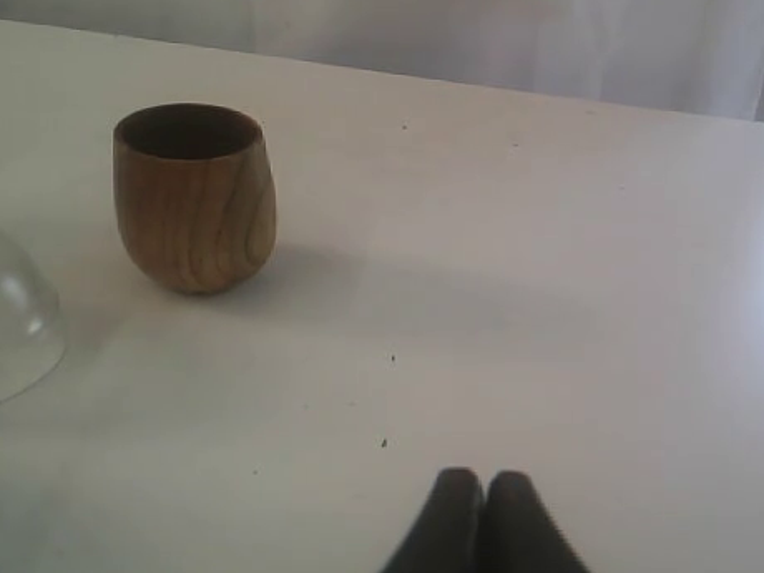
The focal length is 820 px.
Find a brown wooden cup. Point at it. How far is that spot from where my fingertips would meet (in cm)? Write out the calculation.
Where the fingertips would meet: at (486, 565), depth ≈ 12.0 cm
Brown wooden cup: at (191, 175), depth ≈ 36.8 cm
Ahead = object depth − fingertip depth = 36.8 − 12.0 = 24.8 cm
Right of the fingertips ≈ -12.9 cm
Down from the fingertips ≈ -10.5 cm
Distance = √(ahead² + right² + down²) = √(24.8² + (-12.9)² + (-10.5)²) = 29.9 cm
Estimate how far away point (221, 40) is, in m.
0.75
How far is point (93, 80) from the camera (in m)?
0.63
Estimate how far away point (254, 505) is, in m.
0.32
